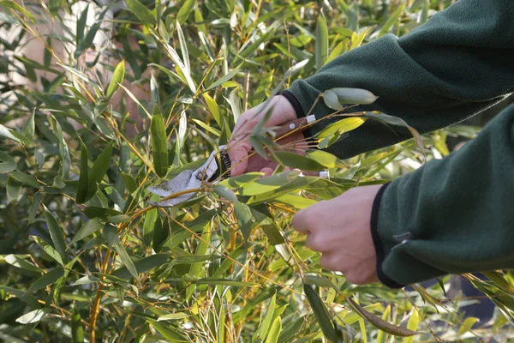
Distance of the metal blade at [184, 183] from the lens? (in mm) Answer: 1078 mm
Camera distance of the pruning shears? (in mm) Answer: 1093 mm
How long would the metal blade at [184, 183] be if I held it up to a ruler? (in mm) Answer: 97 mm
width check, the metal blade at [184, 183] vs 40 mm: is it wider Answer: no
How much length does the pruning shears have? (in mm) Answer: 198 mm
